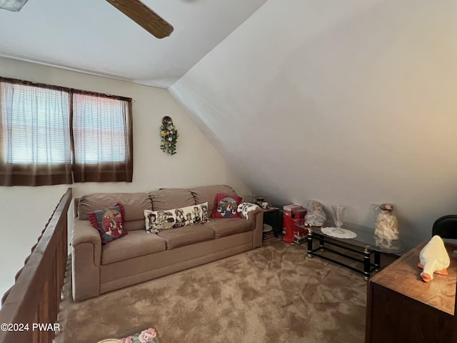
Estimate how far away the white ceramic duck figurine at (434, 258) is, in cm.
154.7
